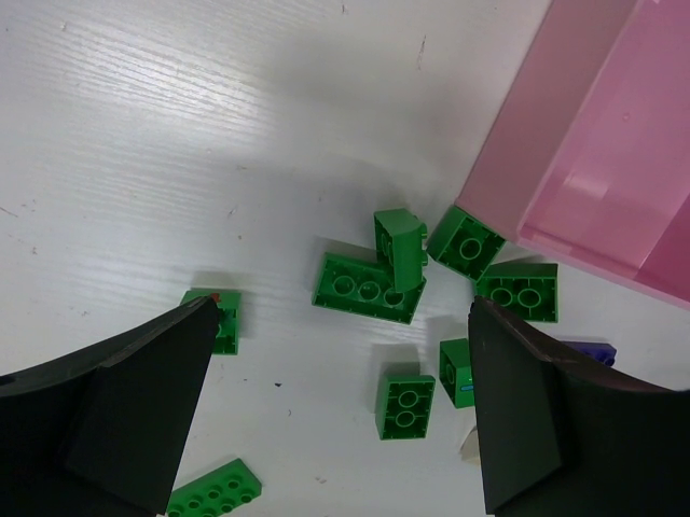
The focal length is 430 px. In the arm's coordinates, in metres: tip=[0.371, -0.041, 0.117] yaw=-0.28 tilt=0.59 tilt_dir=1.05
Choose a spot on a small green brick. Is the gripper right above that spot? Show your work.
Small green brick: pixel (460, 242)
Going straight down, the gripper lands at: (307, 236)
Offset right in the image ≈ 0.084 m
Offset up in the image ≈ -0.001 m
Image right, in the arm's axes = (cos(yaw), sin(yaw)) = (cos(-0.28), sin(-0.28)) = (0.961, -0.276)
Image up, in the arm's axes = (-sin(yaw), cos(yaw)) = (0.276, 0.961)
Move = offset right × image right + offset up × image up = 0.084 × (0.961, -0.276) + (-0.001) × (0.276, 0.961) = (0.080, -0.024) m
New position = tip + move = (0.371, -0.041) + (0.080, -0.024) = (0.451, -0.065) m
Length of the move = √(0.080² + (-0.024)²) = 0.084 m
Lined up (within 0.02 m)? 0.084 ≥ 0.02, so no
